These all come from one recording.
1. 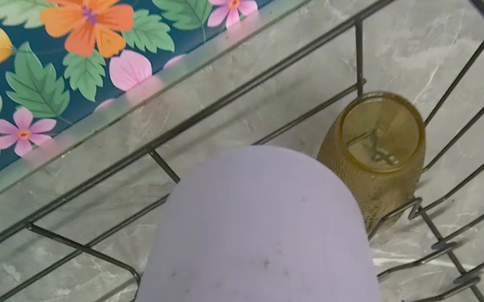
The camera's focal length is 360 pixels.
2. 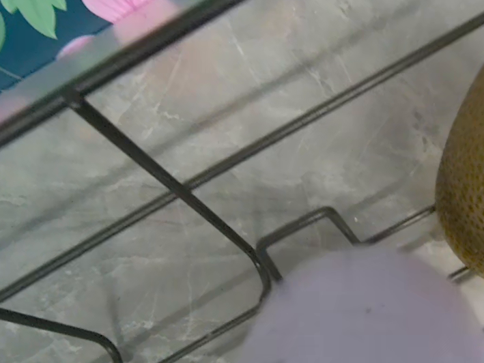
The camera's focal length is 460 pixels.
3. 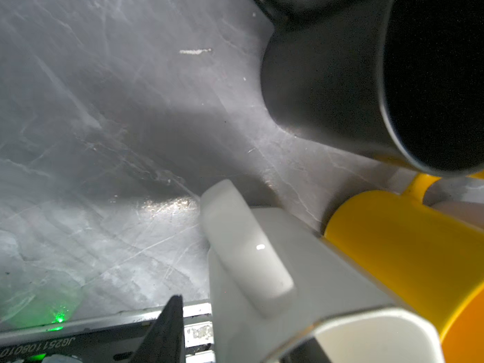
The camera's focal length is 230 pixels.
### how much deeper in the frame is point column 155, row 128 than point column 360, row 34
7.4 cm

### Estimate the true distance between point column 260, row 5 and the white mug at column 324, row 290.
13.0 cm

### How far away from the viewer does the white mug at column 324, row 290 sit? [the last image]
7.9 cm

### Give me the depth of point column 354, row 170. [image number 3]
19.3 cm

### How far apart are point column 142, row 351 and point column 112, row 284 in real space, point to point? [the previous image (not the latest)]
3.7 cm

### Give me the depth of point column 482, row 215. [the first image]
26.8 cm

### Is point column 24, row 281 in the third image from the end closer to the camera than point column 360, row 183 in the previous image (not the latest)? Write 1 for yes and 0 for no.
0

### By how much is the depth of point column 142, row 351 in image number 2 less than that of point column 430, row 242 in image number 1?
3.6 cm

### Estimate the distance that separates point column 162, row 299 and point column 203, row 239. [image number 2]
3.3 cm

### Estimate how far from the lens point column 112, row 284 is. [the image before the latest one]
24.9 cm

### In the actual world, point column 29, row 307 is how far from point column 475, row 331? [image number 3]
28.9 cm

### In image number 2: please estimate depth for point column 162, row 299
23.6 cm

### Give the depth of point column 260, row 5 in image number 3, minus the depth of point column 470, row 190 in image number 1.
-15.6 cm

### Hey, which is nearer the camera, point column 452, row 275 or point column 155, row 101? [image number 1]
Point column 452, row 275

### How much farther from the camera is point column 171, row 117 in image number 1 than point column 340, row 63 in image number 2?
11.9 cm

